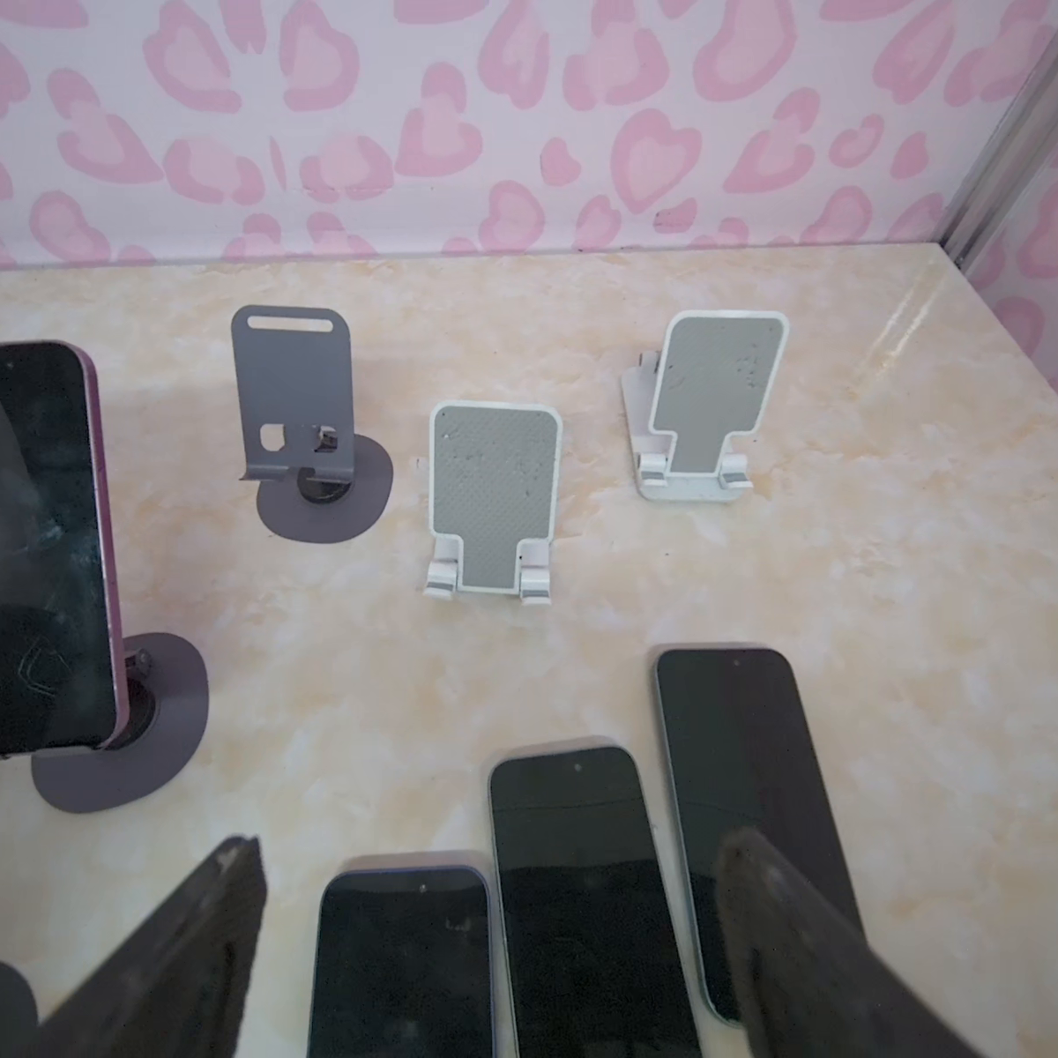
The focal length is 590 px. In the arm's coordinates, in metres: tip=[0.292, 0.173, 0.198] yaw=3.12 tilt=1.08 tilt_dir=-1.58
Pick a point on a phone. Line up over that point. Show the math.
Phone: pixel (600, 997)
Where the gripper would land: (490, 937)
Offset right in the picture ≈ 0.044 m
Offset up in the picture ≈ -0.019 m
Picture right, in the arm's axes = (cos(yaw), sin(yaw)) = (cos(3.12), sin(3.12)) = (-1.000, 0.022)
Picture up, in the arm's axes = (-sin(yaw), cos(yaw)) = (-0.022, -1.000)
Move = offset right × picture right + offset up × picture up = 0.044 × (-1.000, 0.022) + (-0.019) × (-0.022, -1.000) = (-0.044, 0.020) m
Goal = tip + move = (0.292, 0.173) + (-0.044, 0.020) = (0.248, 0.193) m
Distance to move = √((-0.044)² + 0.020²) = 0.048 m
Already lined up (within 0.02 m)? 0.048 ≥ 0.02, so no
